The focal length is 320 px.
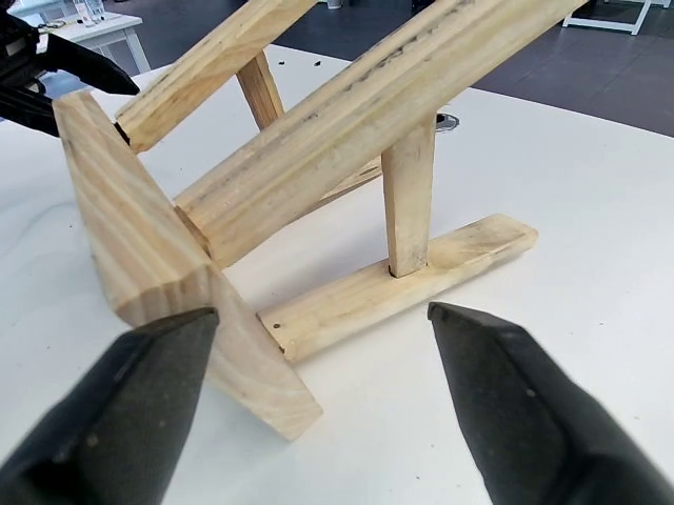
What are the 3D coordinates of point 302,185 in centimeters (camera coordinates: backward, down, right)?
(-12.5, -3.6, -1.2)

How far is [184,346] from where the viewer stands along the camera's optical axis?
79mm

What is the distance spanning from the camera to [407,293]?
0.666 ft

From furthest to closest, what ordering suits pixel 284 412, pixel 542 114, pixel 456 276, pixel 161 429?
pixel 542 114
pixel 456 276
pixel 284 412
pixel 161 429

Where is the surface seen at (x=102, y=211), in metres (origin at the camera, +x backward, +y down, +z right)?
(-0.110, -0.022, -0.079)

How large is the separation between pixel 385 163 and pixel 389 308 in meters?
0.088

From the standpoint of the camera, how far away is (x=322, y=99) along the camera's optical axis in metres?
0.129

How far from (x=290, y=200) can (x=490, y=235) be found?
0.554 feet

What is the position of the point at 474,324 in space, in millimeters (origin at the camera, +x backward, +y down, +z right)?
(-77, 12, 34)

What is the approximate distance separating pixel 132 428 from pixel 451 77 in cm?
15.3

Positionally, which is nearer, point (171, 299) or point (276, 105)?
point (171, 299)

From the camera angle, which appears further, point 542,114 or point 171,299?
point 542,114

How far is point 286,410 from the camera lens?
15.2 centimetres

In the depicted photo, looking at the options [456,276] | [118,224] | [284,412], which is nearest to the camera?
[118,224]

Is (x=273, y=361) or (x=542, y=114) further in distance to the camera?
(x=542, y=114)

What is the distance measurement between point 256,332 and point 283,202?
52 mm

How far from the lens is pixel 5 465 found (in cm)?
4.4

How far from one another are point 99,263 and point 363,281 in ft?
0.485

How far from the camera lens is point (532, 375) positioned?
60 millimetres

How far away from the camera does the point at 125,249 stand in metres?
0.095

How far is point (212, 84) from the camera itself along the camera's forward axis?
0.744 feet

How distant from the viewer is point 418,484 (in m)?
0.152
